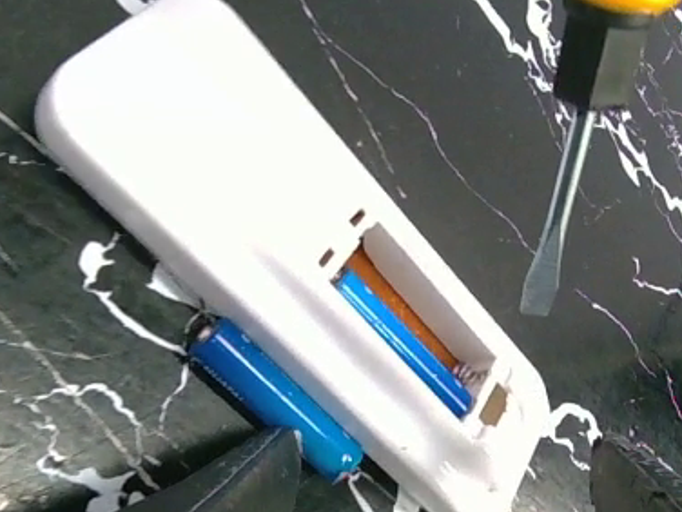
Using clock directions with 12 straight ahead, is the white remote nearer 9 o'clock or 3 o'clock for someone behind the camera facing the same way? 9 o'clock
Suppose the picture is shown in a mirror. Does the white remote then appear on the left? no
